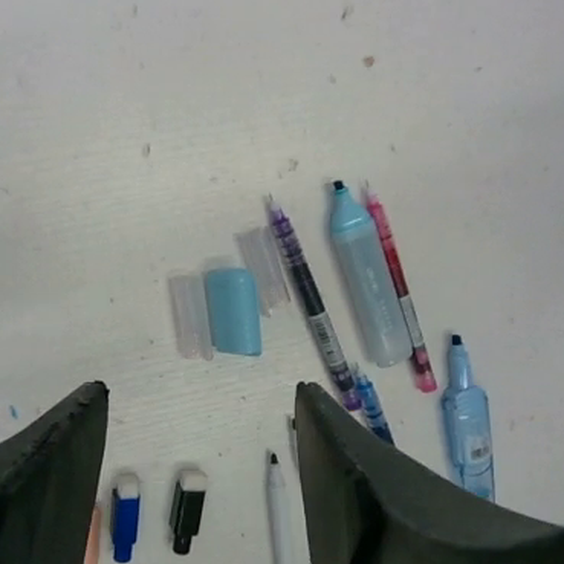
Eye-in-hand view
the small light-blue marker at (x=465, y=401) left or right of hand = Right
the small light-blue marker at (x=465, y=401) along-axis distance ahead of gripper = 10cm
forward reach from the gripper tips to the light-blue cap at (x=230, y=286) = 11cm
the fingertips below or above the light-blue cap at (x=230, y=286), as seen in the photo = Below
